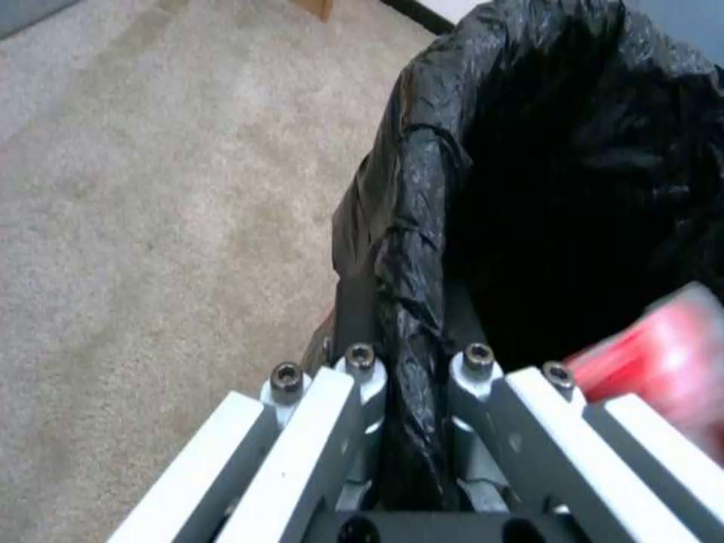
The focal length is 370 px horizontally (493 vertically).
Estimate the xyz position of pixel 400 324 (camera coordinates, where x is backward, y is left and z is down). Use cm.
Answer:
(-9.4, -1.0, 1.0)

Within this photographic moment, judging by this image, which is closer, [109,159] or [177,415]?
[177,415]

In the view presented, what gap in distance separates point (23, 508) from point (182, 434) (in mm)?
113

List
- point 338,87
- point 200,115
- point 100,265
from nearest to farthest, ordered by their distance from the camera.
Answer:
point 100,265, point 200,115, point 338,87

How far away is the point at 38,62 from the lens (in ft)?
1.657

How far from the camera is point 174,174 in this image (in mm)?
501

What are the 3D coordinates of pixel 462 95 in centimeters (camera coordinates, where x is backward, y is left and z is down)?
(-11.5, -3.1, -4.1)

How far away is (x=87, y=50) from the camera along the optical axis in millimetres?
556

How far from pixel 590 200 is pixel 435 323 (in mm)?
143

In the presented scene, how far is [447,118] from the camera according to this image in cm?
10.8

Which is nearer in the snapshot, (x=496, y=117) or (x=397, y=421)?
(x=397, y=421)

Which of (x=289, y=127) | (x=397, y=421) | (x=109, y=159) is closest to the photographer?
(x=397, y=421)

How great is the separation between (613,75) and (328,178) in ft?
1.650

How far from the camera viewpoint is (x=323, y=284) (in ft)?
1.668

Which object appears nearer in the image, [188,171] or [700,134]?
[700,134]

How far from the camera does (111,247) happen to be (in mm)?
412

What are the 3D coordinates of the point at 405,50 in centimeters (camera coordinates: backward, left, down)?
(-107.2, -12.3, -48.3)

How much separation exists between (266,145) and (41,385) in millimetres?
389

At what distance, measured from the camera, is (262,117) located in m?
0.643

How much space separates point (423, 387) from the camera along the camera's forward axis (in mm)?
86

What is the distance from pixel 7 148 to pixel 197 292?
0.253 meters

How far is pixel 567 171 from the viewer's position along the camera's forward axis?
182mm

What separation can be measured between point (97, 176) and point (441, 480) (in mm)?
519
